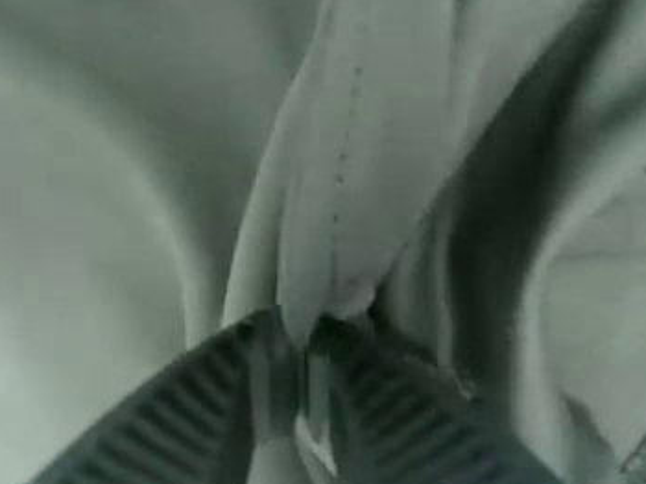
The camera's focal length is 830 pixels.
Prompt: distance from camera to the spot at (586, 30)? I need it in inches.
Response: 5.1 in

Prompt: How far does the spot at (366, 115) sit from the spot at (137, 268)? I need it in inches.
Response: 2.1 in

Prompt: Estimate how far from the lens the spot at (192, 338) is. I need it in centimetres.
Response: 15.2 cm

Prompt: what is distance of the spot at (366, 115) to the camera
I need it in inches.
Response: 5.1 in

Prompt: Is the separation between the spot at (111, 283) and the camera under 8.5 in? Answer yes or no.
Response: yes

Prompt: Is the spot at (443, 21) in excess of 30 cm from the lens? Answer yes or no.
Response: no

